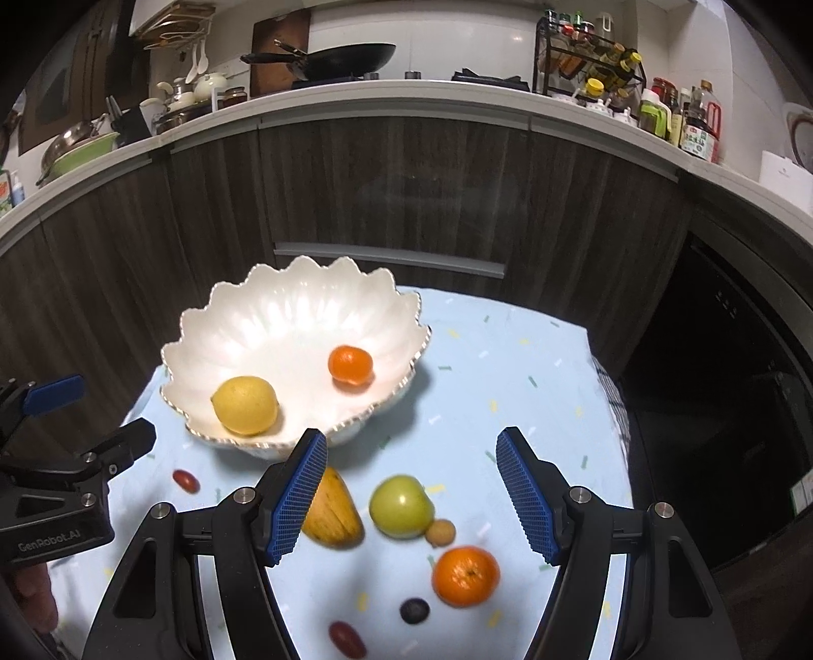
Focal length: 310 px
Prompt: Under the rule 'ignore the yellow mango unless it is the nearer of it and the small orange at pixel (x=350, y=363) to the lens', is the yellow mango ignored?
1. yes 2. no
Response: 2

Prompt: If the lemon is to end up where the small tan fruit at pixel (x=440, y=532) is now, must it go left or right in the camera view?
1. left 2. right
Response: 2

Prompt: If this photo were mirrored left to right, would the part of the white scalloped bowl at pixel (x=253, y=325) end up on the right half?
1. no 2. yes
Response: 2

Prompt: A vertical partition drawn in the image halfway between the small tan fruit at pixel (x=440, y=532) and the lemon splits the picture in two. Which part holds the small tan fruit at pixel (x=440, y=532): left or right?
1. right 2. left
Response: 1

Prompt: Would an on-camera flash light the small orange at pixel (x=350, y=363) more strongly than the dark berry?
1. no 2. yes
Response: 1

